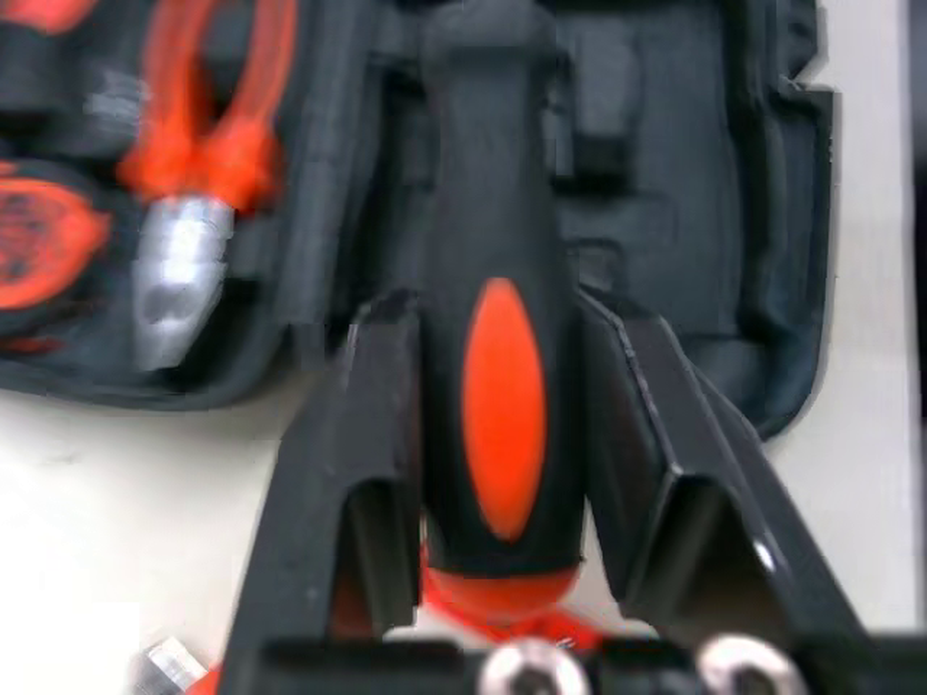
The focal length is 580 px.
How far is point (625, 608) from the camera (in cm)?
6.5
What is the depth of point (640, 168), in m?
0.206
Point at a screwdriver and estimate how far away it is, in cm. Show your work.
Location: (500, 390)
Opposite edges: (422, 312), (577, 309)
Apparent span = √((577 - 422)² + (312 - 309)²) = 155 px
Real span ≈ 2.1 cm
Distance = focal length · real span / apparent span = 580 · 2.1 / 155 = 7.9 cm
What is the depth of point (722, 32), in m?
0.211
